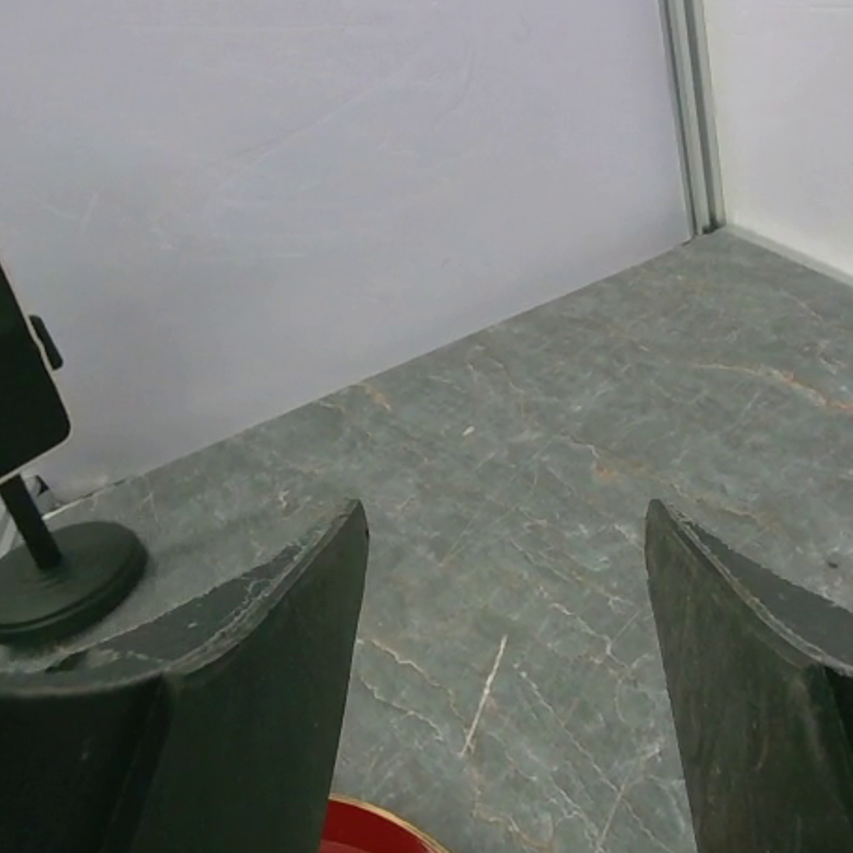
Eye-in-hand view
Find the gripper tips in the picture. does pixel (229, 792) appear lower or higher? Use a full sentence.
Pixel (229, 792) is lower in the picture.
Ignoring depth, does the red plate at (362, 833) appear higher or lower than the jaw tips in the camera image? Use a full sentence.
The red plate at (362, 833) is lower in the camera image.
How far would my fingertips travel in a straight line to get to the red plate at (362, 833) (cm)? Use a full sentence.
The red plate at (362, 833) is located 22.9 centimetres from the end effector's fingertips.
